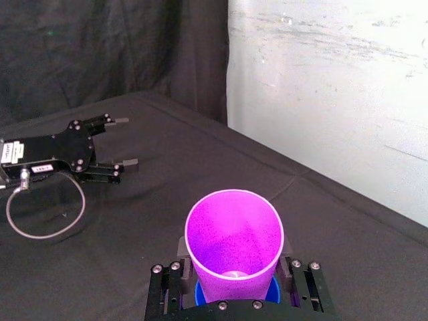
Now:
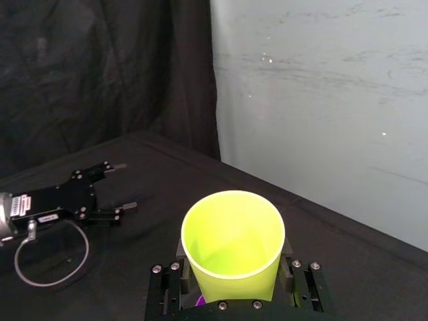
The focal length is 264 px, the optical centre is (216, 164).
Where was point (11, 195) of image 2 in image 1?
[3, 141]
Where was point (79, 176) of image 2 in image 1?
[77, 127]
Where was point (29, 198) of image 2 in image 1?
[22, 145]
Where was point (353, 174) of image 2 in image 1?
[364, 152]
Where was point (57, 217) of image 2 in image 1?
[51, 167]
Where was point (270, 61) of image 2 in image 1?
[289, 22]
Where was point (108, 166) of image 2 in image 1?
[108, 119]
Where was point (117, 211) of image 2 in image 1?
[116, 167]
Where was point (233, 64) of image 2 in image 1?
[249, 24]
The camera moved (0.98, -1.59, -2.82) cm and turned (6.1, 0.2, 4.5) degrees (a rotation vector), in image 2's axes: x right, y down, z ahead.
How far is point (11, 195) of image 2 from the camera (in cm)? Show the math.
Match in image 1: (3, 141)
Lens distortion: small
Corrected for the turn = (3, 141) rotated by (-6.1, -0.2, -4.5) degrees = (1, 186)
Disparity in x = 1 - 11 = -10 px
Pixels from centre = 1 - 216 = -215 px
Depth = (focal length · move right - pixels from centre · move ahead) / disparity = (264 · 0.98 - (-215) · (-2.82)) / (-10) = (258.72 - 606.3) / (-10) = -347.58 / (-10) = 34.8 cm
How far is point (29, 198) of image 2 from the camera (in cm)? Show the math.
Match in image 1: (22, 145)
Lens distortion: small
Corrected for the turn = (22, 145) rotated by (-6.1, -0.2, -4.5) degrees = (21, 188)
Disparity in y = 188 - 198 = -10 px
Pixels from centre = 188 - 164 = 24 px
Depth = (focal length · move down - pixels from centre · move ahead) / disparity = (264 · (-1.59) - 24 · (-2.82)) / (-10) = (-419.76 - (-67.68)) / (-10) = -352.08 / (-10) = 35.2 cm
